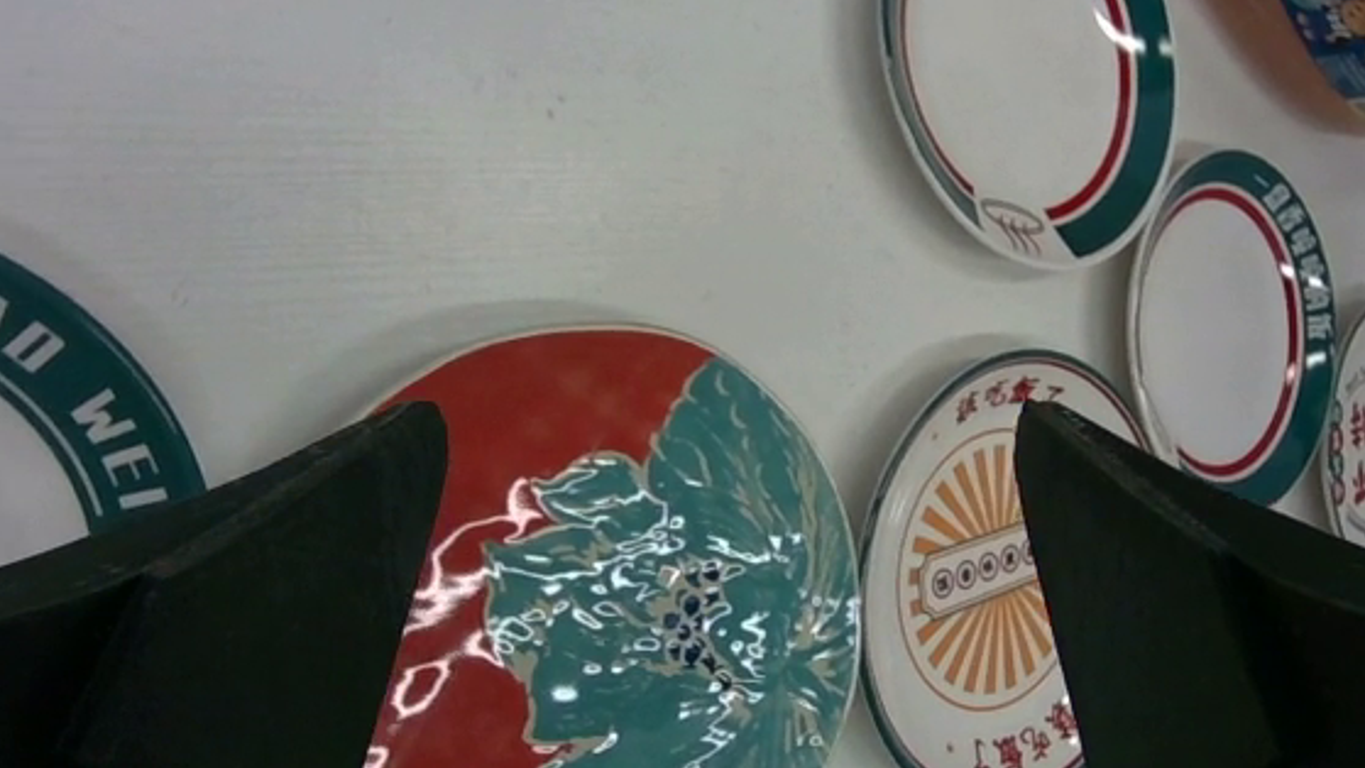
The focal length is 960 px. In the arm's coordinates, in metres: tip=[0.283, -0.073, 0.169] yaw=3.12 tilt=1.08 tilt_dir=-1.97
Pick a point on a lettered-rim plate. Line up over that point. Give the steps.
Lettered-rim plate: pixel (1070, 231)
Spot straight below the gripper: (433, 406)
Offset right in the picture ≈ 0.287 m
Offset up in the picture ≈ 0.076 m
Picture right, in the arm's axes = (cos(yaw), sin(yaw)) = (cos(3.12), sin(3.12)) = (-1.000, 0.022)
Picture up, in the arm's axes = (-sin(yaw), cos(yaw)) = (-0.022, -1.000)
Move = offset right × picture right + offset up × picture up = 0.287 × (-1.000, 0.022) + 0.076 × (-0.022, -1.000) = (-0.289, -0.070) m
Target = tip + move = (0.283, -0.073) + (-0.289, -0.070) = (-0.006, -0.143) m
Distance to move = √((-0.289)² + (-0.070)²) = 0.297 m
Already lined up (within 0.02 m)? 0.297 ≥ 0.02, so no
